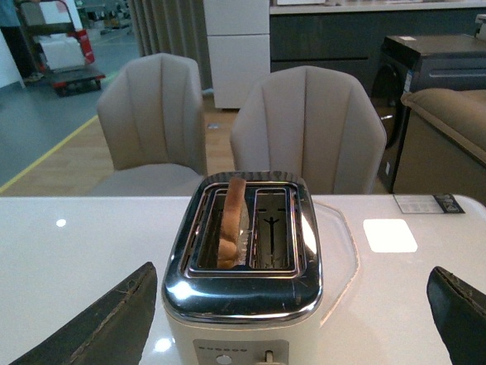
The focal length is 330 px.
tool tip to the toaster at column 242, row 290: 8 inches
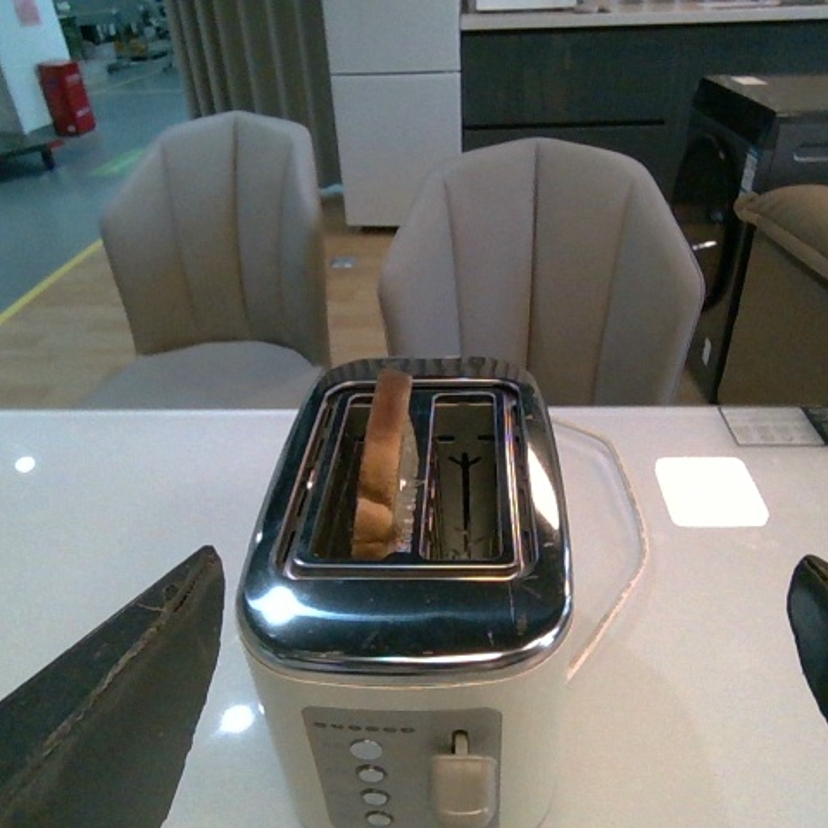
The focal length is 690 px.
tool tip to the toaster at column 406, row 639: 8 inches
